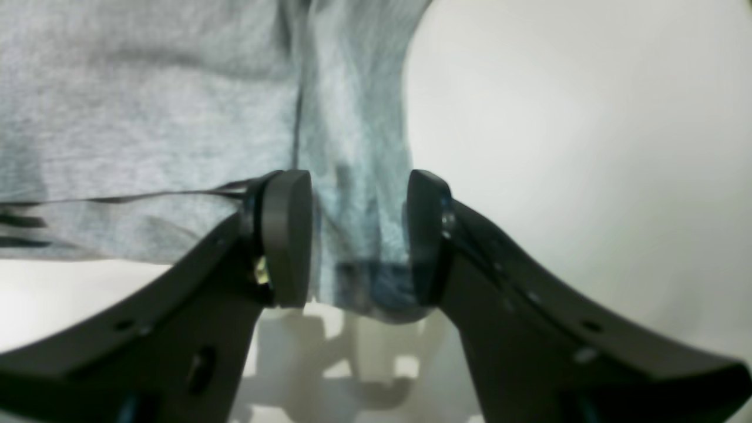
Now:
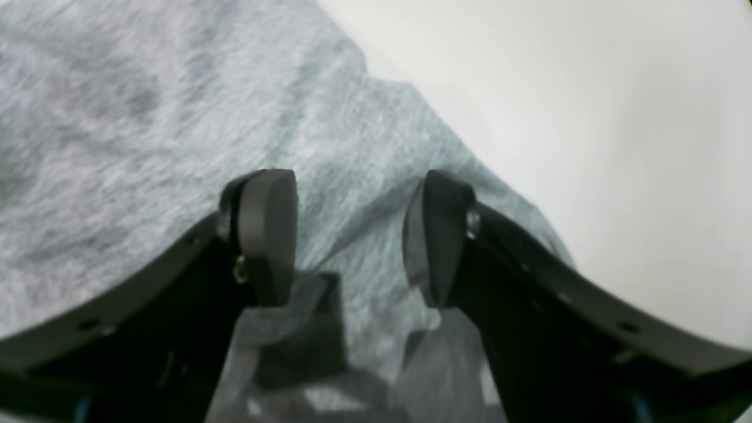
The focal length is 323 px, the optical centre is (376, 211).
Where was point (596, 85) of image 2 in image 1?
out of view
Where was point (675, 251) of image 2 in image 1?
[458, 16]
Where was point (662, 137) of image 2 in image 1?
out of view
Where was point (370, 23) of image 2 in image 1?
out of view
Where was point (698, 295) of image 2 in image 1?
[483, 57]
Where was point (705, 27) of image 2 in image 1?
out of view
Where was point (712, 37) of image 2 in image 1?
out of view
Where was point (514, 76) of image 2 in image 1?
out of view
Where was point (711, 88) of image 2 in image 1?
out of view
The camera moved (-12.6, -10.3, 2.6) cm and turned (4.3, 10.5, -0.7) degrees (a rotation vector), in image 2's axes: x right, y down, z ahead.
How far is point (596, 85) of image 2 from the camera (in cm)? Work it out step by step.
Match in image 1: out of view, so can't triangulate
Depth by eye: about 14.6 cm
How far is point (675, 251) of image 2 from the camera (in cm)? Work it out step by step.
Match in image 1: (458, 16)
Lens distortion: small
With the camera's turn undone = (458, 16) rotated by (-4.3, -10.5, 0.7) degrees = (397, 53)
Parallax in x = 397 - 675 = -278 px
Pixels from centre = 397 - 376 = 21 px
Depth = (focal length * move right - pixels from centre * move ahead) / parallax = (323 * (-12.6) - 21 * 2.6) / (-278) = (-4069.8 - 54.6) / (-278) = -4124.4 / (-278) = 14.8 cm
